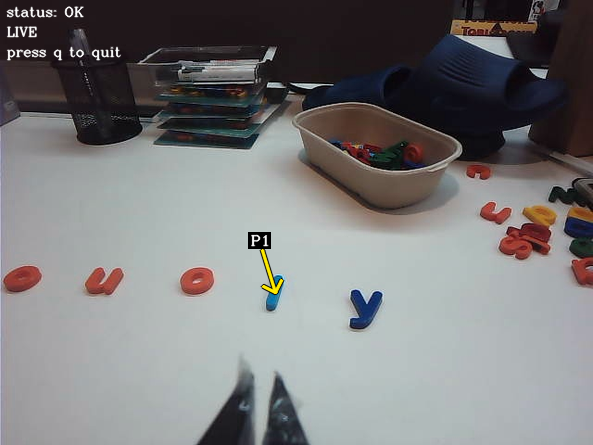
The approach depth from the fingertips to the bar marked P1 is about 17 centimetres.
